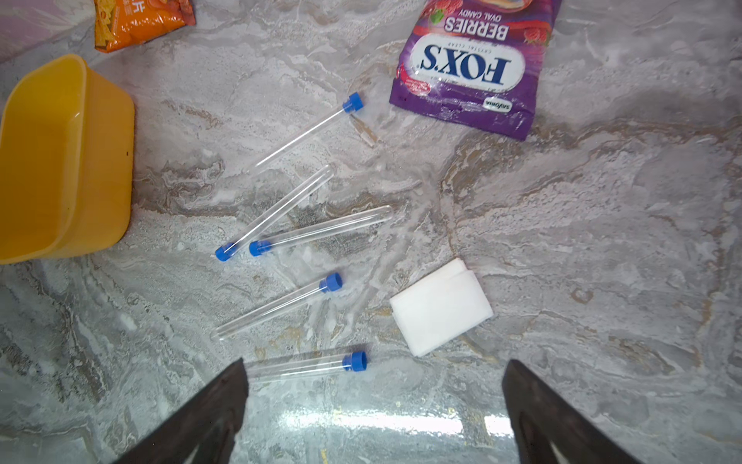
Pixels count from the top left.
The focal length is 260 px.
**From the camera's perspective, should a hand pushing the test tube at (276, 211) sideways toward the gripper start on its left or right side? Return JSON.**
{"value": "left"}

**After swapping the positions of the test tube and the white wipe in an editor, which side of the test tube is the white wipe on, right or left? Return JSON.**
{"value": "left"}

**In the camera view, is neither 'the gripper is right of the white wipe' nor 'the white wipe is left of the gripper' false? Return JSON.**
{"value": "no"}

